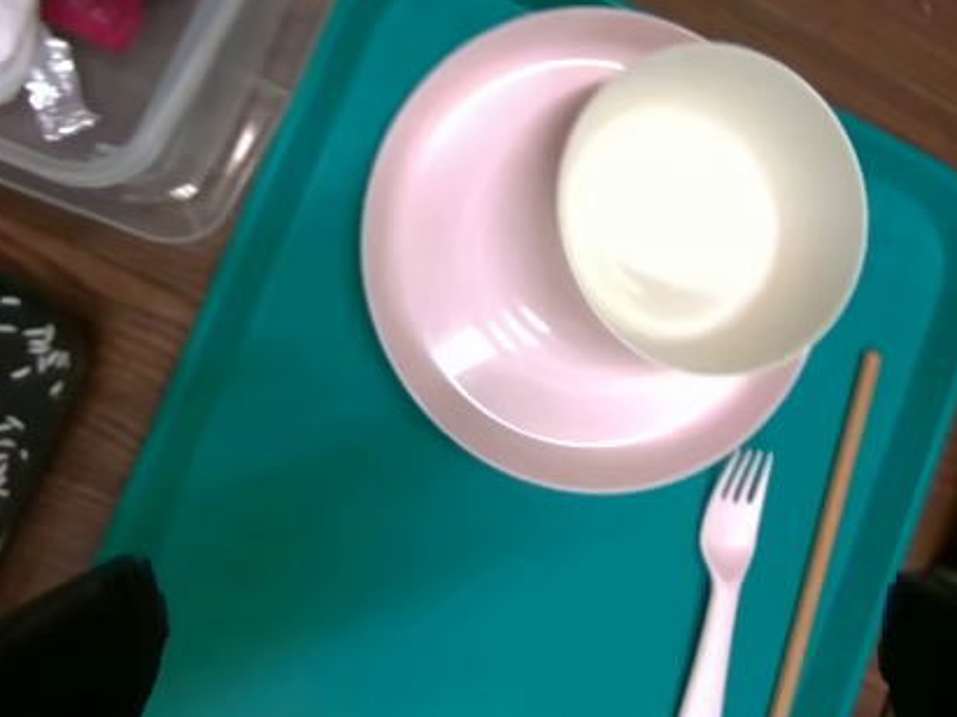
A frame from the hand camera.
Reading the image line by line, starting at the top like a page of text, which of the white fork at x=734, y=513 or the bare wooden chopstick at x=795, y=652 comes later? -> the bare wooden chopstick
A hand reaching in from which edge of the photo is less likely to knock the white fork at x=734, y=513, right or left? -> left
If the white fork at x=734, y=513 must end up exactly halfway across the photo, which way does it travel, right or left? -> left
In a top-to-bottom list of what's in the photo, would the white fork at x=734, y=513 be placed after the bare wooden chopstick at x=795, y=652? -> no
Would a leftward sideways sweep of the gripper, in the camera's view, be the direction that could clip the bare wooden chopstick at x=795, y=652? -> no
